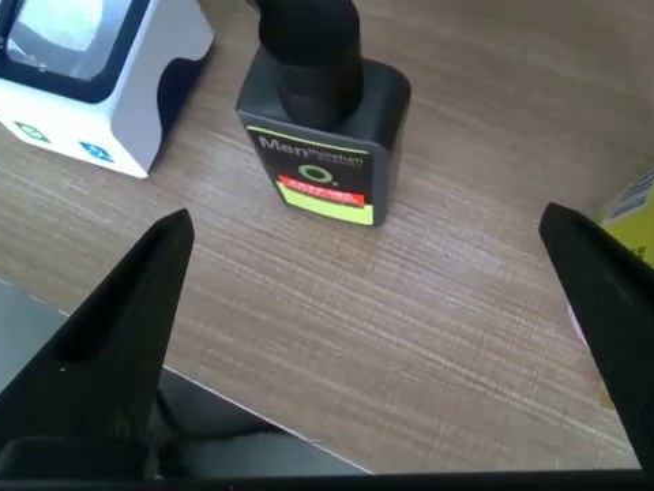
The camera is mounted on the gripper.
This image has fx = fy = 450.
Query: The point at (26, 392) or the point at (473, 450), farther from camera?
Result: The point at (473, 450).
Query: does the camera sit more than 20cm from the point at (126, 317)
Result: No.
Query: If you stretched a string from the point at (26, 392) straight to the point at (473, 450), how long would it be?
Result: Around 22cm.
Query: Give me the range from the camera to the point at (289, 41).
Result: Around 14cm.
Query: Which is nearer in depth, the point at (112, 292) or the point at (616, 179)?
Result: The point at (112, 292).
Query: Camera distance of the point at (597, 186)?
Result: Around 26cm.
Query: Find the real distance, not the image one, between the point at (126, 317) and the point at (616, 179).
Result: Around 28cm.
Query: Measure how far the point at (112, 292) and the point at (597, 186) are from each other.
Result: Around 27cm.
